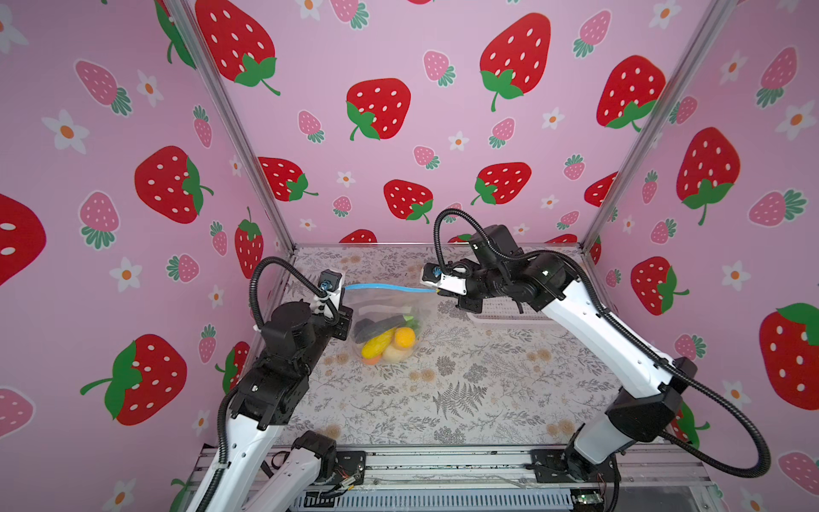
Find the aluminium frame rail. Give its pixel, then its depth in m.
(396, 481), 0.743 m
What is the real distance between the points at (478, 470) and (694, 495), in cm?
49.7
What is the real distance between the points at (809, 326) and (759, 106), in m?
0.436
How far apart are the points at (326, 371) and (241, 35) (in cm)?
88.9
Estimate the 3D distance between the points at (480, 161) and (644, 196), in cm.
51.2
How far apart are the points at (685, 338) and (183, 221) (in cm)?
127.0
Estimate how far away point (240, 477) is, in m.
0.408
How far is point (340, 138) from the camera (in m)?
0.946
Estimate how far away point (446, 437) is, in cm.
80.7
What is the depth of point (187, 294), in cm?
74.1
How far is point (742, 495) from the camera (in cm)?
66.4
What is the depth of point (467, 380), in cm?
89.8
